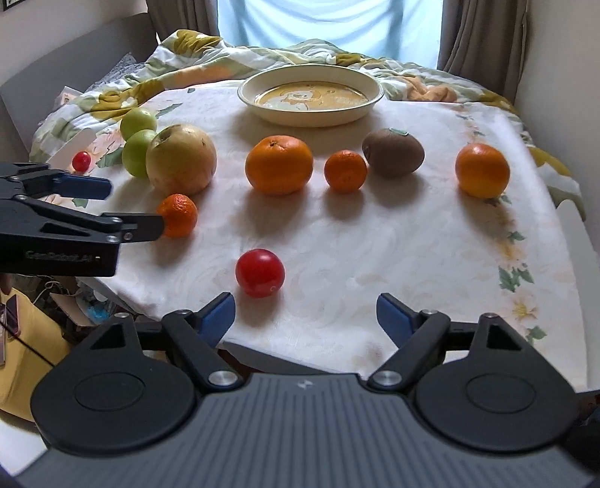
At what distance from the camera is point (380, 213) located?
225mm

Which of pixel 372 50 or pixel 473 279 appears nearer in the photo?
pixel 473 279

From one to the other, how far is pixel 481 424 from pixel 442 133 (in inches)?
14.00

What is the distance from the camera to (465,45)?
96.3cm

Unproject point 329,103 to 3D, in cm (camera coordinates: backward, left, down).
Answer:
(-35.4, -3.6, -17.5)

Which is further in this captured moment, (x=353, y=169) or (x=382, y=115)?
(x=382, y=115)

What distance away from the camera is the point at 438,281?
7.10 inches

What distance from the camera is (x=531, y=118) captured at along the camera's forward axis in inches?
32.55

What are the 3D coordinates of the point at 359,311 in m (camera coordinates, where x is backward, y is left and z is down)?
(-0.170, -0.035, 0.051)

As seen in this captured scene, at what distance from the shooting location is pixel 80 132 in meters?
0.30

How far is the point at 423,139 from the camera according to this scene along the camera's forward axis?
303 millimetres

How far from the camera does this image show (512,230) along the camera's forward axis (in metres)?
0.21

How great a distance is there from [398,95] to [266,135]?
2.013 ft

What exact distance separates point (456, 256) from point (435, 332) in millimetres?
141

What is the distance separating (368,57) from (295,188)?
127.1cm

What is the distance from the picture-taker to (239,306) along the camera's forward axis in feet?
0.57

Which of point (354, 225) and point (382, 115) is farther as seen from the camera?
point (382, 115)

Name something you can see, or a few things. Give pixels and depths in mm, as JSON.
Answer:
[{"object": "table", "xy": [413, 263], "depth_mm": 192}]
